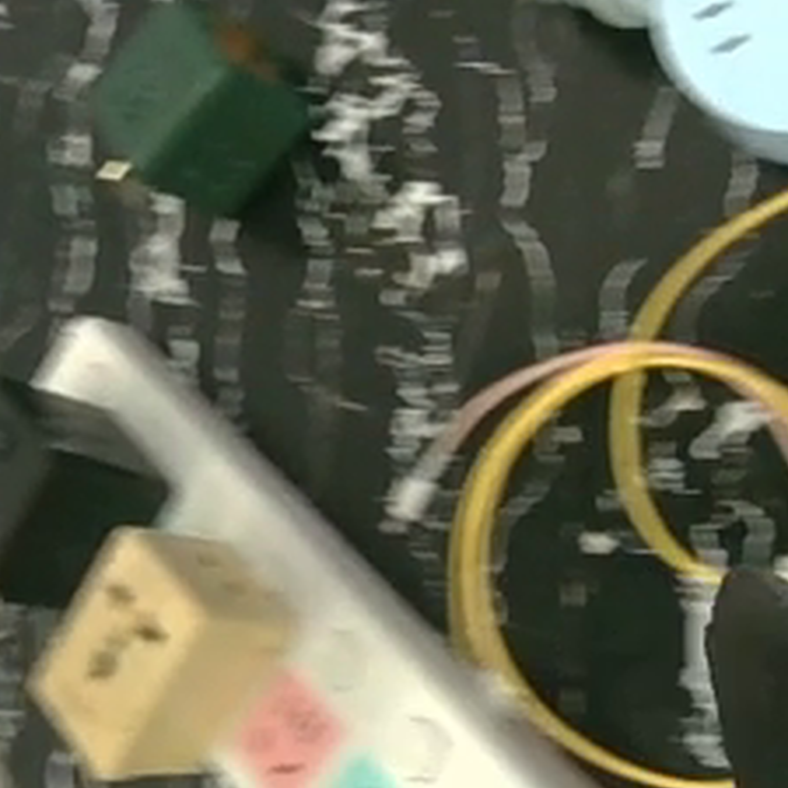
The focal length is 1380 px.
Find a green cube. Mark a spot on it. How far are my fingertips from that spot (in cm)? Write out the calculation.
Where the fingertips would meet: pixel (309, 604), depth ≈ 14.9 cm
Green cube: pixel (197, 113), depth ≈ 49.8 cm
Forward = object depth − fingertip depth = 49.8 − 14.9 = 34.9 cm
Right of the fingertips ≈ -4.5 cm
Down from the fingertips ≈ -13.2 cm
Total distance = √(forward² + right² + down²) = √(34.9² + (-4.5)² + (-13.2)²) = 37.6 cm
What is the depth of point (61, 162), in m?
0.635
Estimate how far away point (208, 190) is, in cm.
53.0
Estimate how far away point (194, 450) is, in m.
0.490
